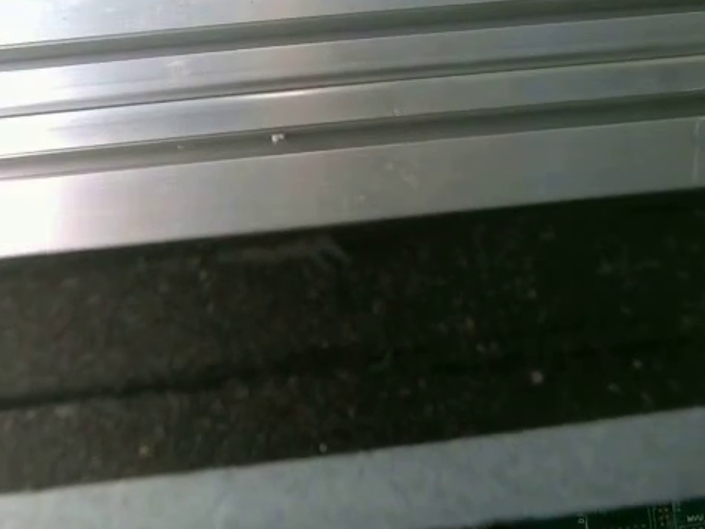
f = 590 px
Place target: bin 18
what's the real distance pixel (665, 295) to pixel (622, 58)
22.5 cm.
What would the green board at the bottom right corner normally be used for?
It looks like a printed circuit board, which holds electronic components and connects them electrically.
Find the depth of pixel (665, 295).
3.6 cm.
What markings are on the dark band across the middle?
Small light specks
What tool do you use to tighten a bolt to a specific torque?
A torque wrench
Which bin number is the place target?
The place target is bin 18.
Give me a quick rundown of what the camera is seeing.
It's a slightly blurry close-up with a grooved silver metal surface across the top and a dark, speckled band below it. A pale grey strip runs along the bottom, and a bit of green circuit board shows in the bottom right corner.
depth from camera for the slotted metal table near (309, 64)
21.5 cm.
